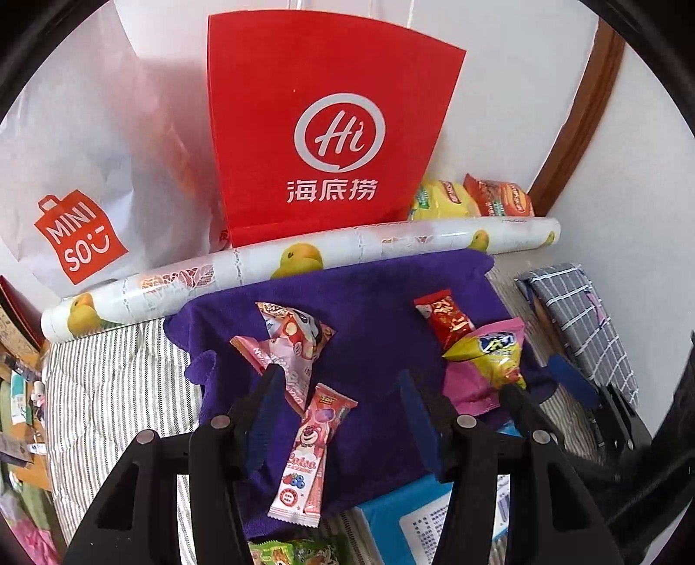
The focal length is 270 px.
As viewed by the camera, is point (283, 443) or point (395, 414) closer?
point (283, 443)

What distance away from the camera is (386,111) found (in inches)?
7.61

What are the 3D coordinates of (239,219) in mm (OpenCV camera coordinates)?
(-109, -86, 256)

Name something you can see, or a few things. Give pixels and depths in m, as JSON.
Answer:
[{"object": "long pink bear-print snack stick", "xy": [311, 448], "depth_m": 0.170}, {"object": "panda-print packet", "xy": [296, 335], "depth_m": 0.194}, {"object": "yellow chips packet", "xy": [491, 357], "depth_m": 0.209}, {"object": "purple towel", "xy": [369, 313], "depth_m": 0.280}, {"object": "patterned roll", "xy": [304, 261], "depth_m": 0.249}, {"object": "red paper bag", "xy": [330, 131], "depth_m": 0.200}]

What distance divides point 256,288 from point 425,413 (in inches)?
7.88

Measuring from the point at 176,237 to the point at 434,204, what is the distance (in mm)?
340

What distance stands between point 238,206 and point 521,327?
12.36 inches

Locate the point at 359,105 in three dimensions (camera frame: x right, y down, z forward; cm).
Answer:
(1.4, -16.9, 18.3)

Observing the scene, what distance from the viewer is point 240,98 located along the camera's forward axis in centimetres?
14.9

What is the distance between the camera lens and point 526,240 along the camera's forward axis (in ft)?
1.24

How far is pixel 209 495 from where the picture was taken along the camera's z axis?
46mm

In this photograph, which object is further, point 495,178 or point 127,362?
point 495,178

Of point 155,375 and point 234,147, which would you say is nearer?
point 234,147

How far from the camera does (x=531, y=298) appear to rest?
1.095 feet

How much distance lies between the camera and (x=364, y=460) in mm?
195

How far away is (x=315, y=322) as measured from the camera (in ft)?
0.77

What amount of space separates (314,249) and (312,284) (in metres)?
0.04

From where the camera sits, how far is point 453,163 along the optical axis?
0.41m
